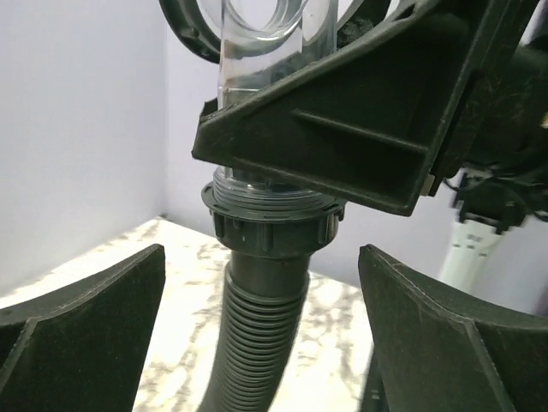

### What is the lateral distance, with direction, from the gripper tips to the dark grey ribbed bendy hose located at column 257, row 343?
Left: 0.3 cm.

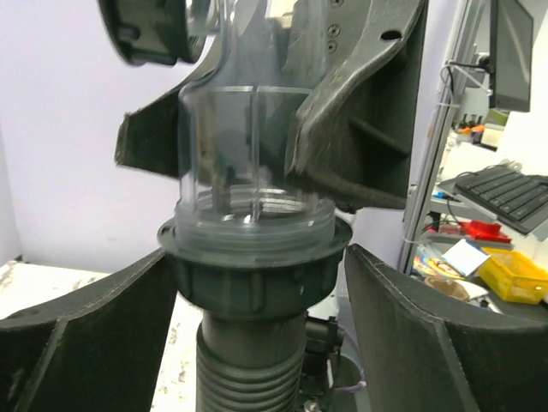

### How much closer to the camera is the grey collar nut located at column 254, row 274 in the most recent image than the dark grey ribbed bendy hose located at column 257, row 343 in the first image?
7.3 cm.

